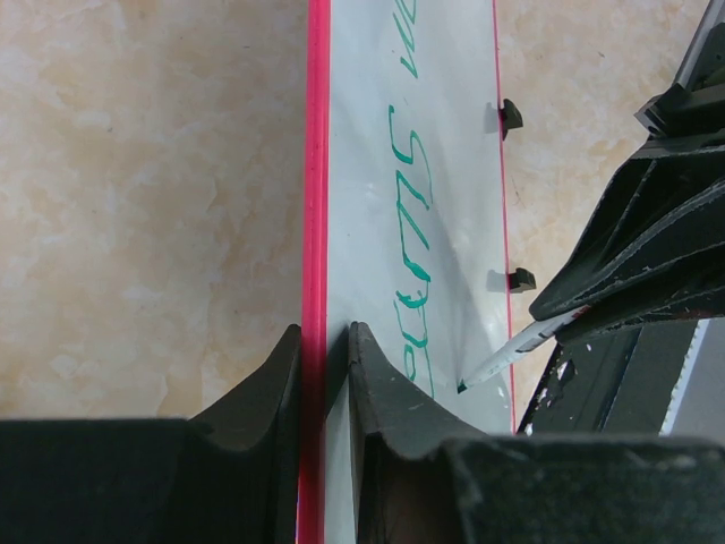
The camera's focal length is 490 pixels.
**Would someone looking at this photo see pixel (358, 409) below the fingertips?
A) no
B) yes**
B)

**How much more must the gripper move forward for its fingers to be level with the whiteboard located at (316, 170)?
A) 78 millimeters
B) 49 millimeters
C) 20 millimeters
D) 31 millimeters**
D)

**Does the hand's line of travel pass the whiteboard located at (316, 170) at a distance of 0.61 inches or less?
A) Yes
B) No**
B)

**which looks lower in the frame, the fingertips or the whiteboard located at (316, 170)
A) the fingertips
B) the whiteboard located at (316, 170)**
A)

